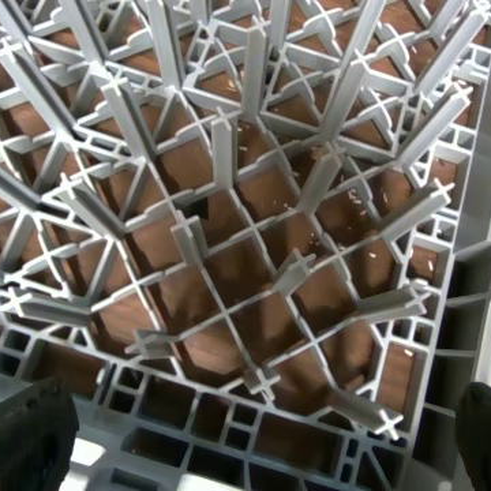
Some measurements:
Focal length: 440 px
* **forward distance from the fingertips along the gripper's pointing direction to the dish rack at <233, 205> (mm):** 197
* **hand lateral shift for the dish rack at <233, 205> (mm; positive means right):** -20
